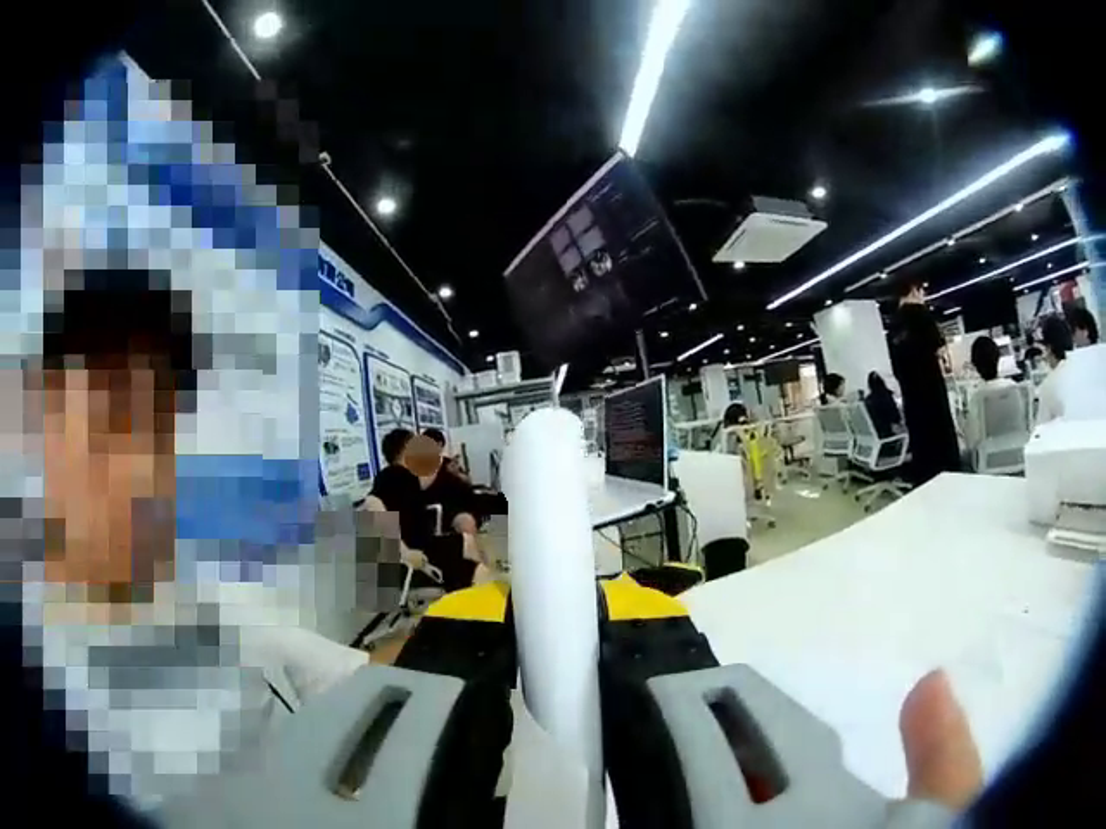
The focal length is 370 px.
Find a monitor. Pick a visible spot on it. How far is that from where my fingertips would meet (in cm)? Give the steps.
Where the fingertips would meet: at (584, 567), depth ≈ 12.8 cm
Monitor: at (635, 413), depth ≈ 84.5 cm
Ahead = object depth − fingertip depth = 84.5 − 12.8 = 71.7 cm
Right of the fingertips ≈ 17.9 cm
Down from the fingertips ≈ -6.9 cm
Total distance = √(ahead² + right² + down²) = √(71.7² + 17.9² + (-6.9)²) = 74.2 cm
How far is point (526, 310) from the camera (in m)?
1.05
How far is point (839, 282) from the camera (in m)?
3.77
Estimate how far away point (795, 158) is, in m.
1.79
